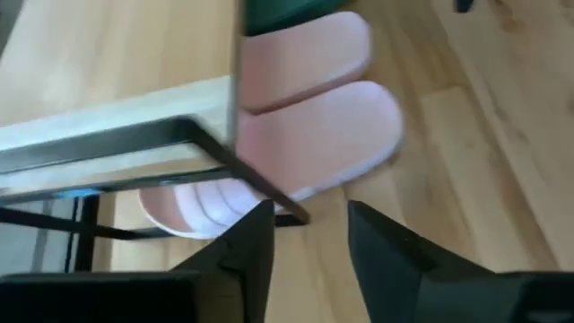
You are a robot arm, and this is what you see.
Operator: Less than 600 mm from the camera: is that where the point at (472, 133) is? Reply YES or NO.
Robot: YES
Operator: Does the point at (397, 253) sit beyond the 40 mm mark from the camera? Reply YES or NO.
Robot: YES
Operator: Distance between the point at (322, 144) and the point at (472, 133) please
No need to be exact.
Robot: approx. 127 mm
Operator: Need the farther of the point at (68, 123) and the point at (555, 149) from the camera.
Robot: the point at (555, 149)
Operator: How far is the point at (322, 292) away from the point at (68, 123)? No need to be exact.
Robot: approx. 214 mm
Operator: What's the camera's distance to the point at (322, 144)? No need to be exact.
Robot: approx. 256 mm
